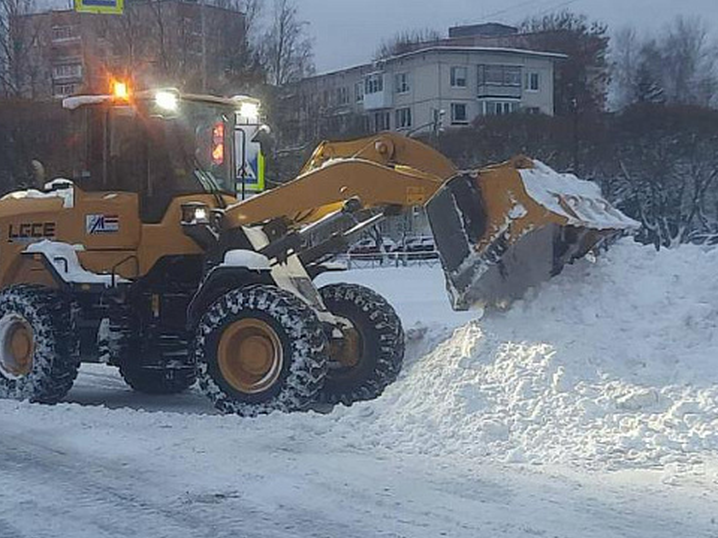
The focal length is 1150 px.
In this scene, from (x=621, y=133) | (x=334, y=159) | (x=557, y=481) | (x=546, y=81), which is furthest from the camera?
(x=546, y=81)

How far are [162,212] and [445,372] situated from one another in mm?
3599

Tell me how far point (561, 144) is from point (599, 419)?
37.7m

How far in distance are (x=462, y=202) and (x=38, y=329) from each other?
173 inches

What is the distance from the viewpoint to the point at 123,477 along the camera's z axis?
800cm

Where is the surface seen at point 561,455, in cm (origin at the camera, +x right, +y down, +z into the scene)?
(142, 130, 804)

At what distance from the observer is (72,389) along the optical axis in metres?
13.0

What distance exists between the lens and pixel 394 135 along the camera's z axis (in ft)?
35.4

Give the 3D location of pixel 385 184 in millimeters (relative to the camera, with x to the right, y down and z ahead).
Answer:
(233, -752, 10231)

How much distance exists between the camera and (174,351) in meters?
11.4

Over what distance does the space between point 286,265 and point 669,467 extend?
4541 millimetres

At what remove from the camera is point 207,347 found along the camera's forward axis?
10.3 metres

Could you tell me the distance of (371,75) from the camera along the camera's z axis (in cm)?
6763

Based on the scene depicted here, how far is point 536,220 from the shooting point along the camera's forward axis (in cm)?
946

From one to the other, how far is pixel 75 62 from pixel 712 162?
2467 centimetres

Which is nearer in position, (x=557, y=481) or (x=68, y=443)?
(x=557, y=481)

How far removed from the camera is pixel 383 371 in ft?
36.4

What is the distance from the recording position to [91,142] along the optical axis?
1154 centimetres

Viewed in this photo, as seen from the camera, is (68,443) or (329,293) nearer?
(68,443)

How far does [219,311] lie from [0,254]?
3447mm

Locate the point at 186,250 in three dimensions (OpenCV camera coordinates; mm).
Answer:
(-1700, -184, 11308)

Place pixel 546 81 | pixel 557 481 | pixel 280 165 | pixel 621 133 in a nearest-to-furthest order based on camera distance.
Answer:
1. pixel 557 481
2. pixel 280 165
3. pixel 621 133
4. pixel 546 81

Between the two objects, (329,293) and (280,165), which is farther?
(280,165)
